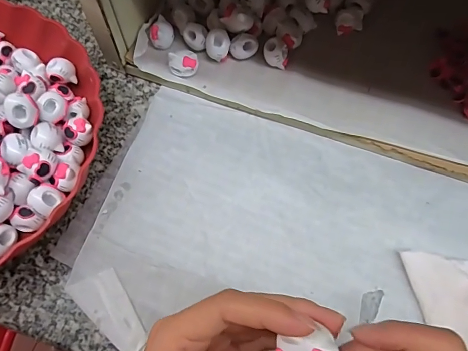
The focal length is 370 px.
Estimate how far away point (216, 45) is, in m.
0.320
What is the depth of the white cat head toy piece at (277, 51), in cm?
33.0
